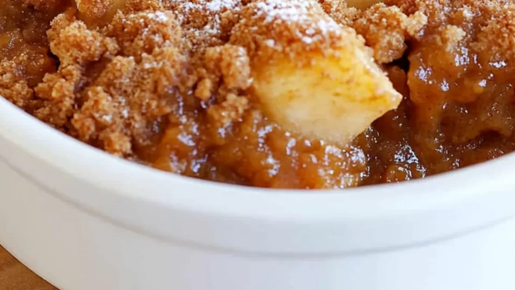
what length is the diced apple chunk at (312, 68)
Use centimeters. About 3.6 centimeters, I think.
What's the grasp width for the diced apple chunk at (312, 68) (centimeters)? Somewhere near 2.5 centimeters.
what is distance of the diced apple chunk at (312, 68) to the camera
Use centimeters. About 34.3 centimeters.
